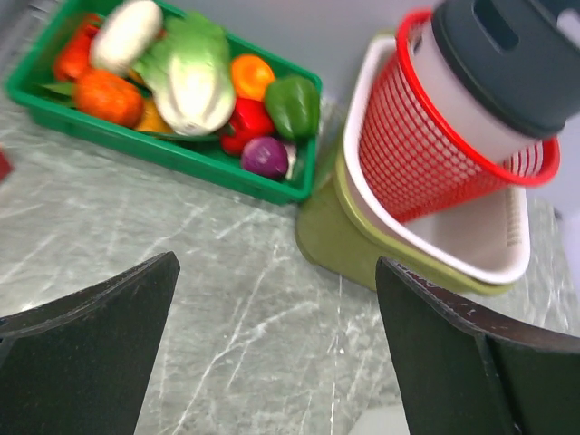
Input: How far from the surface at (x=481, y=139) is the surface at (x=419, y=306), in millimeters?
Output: about 329 mm
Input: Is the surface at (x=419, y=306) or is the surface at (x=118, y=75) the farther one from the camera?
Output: the surface at (x=118, y=75)
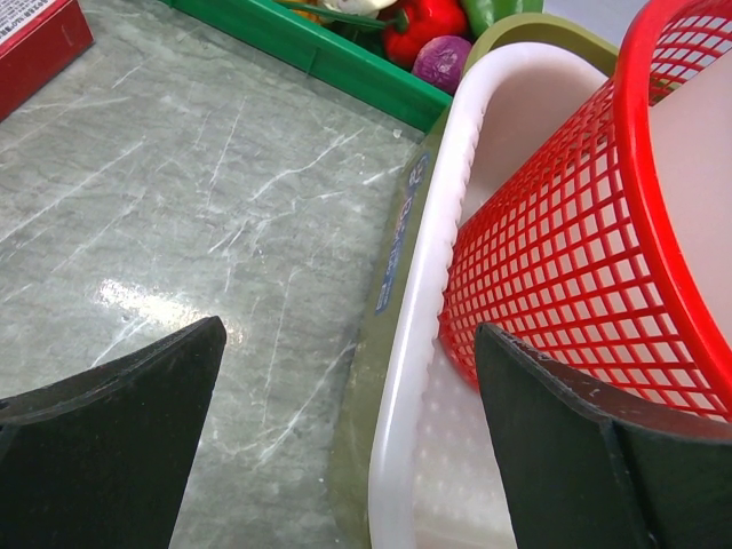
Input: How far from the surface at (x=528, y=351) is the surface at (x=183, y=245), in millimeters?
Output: about 293 mm
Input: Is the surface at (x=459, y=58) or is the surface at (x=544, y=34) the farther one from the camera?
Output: the surface at (x=459, y=58)
